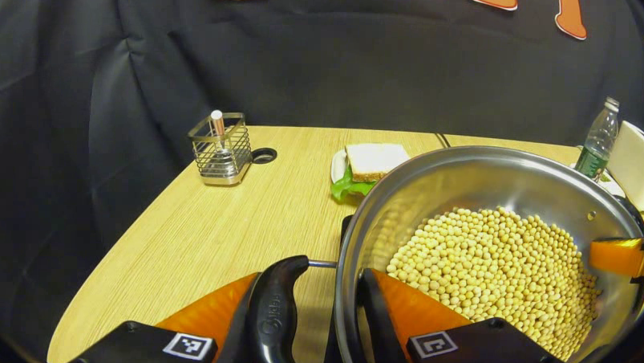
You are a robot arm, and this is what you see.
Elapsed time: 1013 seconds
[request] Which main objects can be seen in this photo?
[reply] Metal pot, soybeans or similar beans, sandwich, bottle, wire basket, table, gripper
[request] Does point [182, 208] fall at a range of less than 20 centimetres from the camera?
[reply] No
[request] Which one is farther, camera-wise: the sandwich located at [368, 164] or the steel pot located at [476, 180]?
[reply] sandwich
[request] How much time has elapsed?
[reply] 1013 seconds
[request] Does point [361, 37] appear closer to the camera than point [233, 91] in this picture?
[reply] Yes
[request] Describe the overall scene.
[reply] A gripper with orange and black fingers is at a metal pot holding many pale yellow beans. Behind it, a light wooden table holds a sandwich with green leaf, a small wire basket and a clear bottle with a green label. A dark cloth hangs in the background.
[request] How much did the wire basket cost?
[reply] Can't tell from the photo
